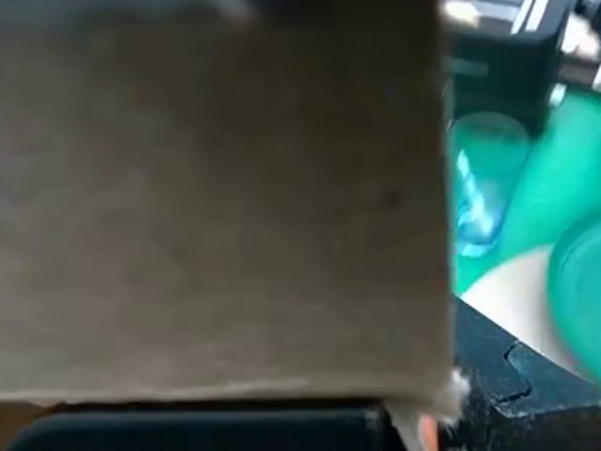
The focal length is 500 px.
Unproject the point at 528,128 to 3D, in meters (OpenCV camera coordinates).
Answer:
(0.309, -0.132, 0.639)

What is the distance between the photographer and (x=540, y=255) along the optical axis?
554 millimetres

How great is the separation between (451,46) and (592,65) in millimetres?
288

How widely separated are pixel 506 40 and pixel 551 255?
0.845 ft

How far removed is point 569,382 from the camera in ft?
0.194

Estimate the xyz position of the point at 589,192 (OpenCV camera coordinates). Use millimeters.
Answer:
(369, -42, 592)

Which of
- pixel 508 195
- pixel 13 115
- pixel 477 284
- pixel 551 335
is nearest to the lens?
pixel 13 115

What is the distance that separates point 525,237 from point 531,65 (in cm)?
20.7

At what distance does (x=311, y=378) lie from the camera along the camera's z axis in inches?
2.44

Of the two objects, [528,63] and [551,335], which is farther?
[528,63]

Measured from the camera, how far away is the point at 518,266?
0.551 meters

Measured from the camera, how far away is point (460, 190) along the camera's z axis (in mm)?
636

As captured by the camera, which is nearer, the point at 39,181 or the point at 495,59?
the point at 39,181

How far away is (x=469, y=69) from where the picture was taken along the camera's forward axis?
605 millimetres

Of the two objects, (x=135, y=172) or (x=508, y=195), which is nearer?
(x=135, y=172)

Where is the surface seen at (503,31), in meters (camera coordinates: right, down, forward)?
(0.244, -0.233, 0.565)

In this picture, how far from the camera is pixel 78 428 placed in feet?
0.124

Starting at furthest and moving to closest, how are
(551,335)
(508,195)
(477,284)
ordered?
(508,195), (477,284), (551,335)

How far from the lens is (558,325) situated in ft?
1.578

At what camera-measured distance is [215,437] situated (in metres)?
0.037

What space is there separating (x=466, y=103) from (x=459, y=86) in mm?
28

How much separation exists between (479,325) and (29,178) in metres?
0.065

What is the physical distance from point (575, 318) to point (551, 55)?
0.995 feet
